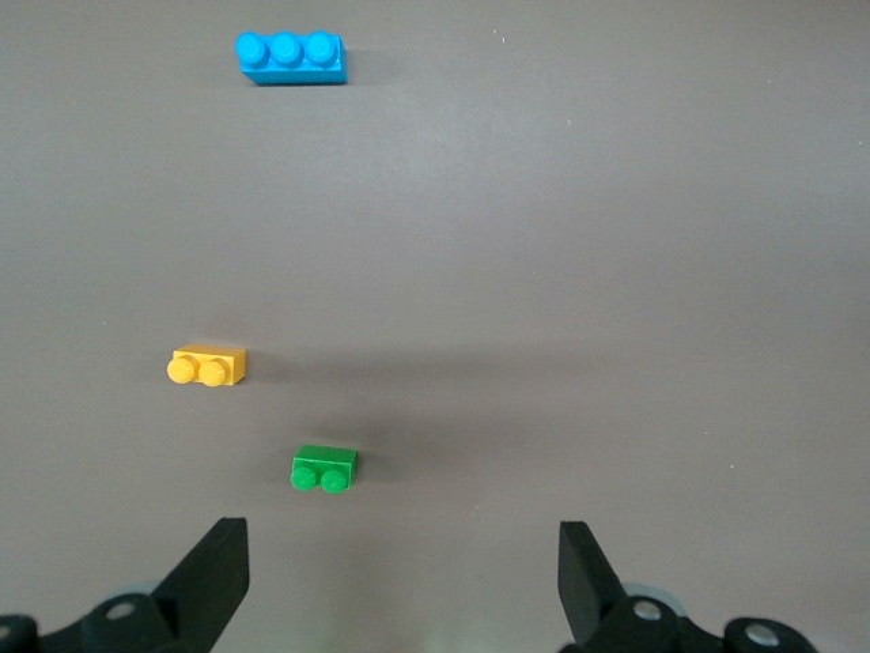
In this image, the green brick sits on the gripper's left.
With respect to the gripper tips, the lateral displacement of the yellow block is 22.0 cm to the left.
